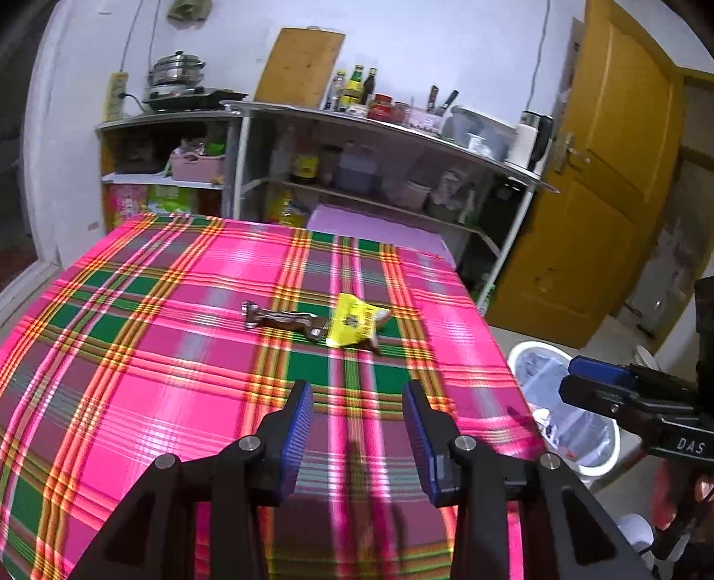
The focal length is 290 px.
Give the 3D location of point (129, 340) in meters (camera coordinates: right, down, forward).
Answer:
(-0.212, 0.042, 0.207)

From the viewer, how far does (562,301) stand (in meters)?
1.21

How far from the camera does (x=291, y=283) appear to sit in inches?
13.52

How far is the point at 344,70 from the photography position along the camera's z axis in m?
1.04

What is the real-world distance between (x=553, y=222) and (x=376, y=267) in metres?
1.04

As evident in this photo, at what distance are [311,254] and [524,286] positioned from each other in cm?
113.7

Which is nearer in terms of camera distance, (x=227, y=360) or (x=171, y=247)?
(x=227, y=360)

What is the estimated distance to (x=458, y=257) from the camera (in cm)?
147.5

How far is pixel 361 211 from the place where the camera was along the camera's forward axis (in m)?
1.25

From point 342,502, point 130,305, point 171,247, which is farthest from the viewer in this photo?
point 171,247

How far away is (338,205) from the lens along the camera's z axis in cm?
124.0

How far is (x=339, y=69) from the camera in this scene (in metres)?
1.03

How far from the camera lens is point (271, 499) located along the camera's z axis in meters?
0.06

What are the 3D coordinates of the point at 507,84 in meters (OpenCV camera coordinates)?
(0.717, -1.017, 1.005)

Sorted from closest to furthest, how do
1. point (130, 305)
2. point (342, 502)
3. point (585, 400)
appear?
point (585, 400) → point (342, 502) → point (130, 305)

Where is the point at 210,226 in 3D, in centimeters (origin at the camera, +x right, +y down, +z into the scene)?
(-23.8, -10.7, 42.2)

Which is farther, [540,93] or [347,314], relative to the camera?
[540,93]

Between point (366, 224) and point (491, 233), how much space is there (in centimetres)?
57.2

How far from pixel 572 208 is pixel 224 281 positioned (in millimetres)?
1318

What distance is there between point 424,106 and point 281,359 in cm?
131.3

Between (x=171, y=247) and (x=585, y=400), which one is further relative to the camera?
(x=171, y=247)

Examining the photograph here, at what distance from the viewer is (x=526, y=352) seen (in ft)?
1.29

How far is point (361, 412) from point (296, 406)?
13.2cm
